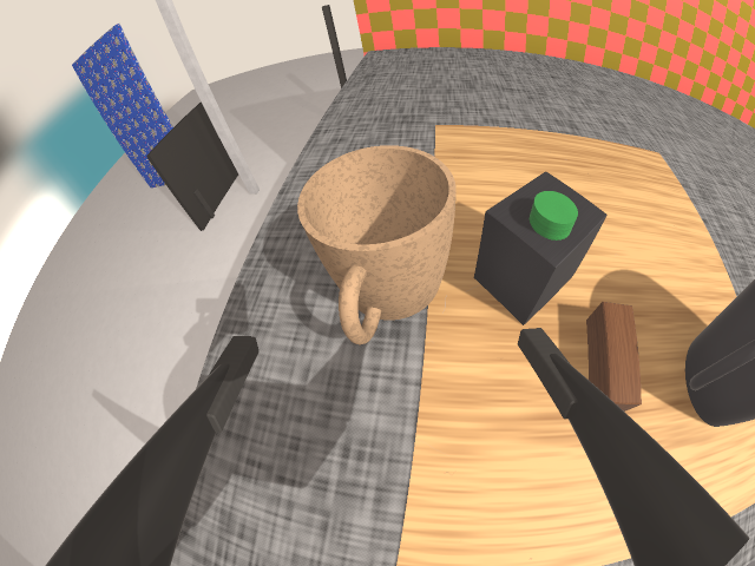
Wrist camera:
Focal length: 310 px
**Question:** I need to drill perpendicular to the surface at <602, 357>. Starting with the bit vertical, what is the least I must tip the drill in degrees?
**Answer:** 89

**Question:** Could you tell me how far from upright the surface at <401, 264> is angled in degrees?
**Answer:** 1

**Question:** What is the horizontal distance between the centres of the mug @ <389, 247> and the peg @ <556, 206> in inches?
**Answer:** 4.1

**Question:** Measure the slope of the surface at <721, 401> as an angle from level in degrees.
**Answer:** 85

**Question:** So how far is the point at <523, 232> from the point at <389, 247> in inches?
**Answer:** 3.1

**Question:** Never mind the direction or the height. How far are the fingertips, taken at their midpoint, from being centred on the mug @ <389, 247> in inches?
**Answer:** 3.9

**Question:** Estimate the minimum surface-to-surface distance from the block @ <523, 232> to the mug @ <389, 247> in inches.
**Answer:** 0.7

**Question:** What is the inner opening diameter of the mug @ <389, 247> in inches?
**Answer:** 3.3

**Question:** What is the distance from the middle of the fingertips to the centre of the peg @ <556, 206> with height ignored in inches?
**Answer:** 4.8

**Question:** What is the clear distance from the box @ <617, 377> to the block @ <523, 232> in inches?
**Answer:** 1.2

